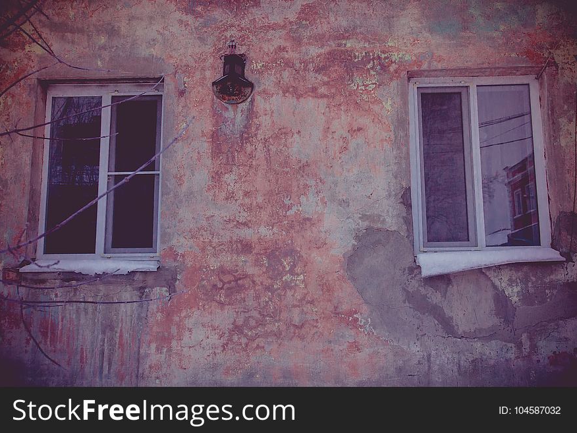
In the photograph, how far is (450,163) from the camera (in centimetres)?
396

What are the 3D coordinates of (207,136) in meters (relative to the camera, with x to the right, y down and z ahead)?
(-0.67, -0.66, 3.93)

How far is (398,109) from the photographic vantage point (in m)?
3.87

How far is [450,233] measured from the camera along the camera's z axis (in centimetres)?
388

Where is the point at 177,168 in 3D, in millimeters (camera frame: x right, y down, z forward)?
(-909, -394, 3912)

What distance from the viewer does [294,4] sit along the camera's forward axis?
13.2 ft

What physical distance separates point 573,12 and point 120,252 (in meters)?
4.22

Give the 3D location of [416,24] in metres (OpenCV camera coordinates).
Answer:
(1.06, -1.59, 3.96)

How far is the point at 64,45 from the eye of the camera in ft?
13.4

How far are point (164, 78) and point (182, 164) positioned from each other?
76 cm

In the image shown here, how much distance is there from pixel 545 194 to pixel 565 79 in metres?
0.95

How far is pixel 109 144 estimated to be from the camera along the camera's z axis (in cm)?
414

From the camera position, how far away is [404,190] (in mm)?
3799

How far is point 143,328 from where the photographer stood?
375cm

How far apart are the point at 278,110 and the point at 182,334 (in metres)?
1.95

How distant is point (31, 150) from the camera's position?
13.0ft

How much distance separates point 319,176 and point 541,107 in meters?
1.93

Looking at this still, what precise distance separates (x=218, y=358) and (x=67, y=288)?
1342 millimetres
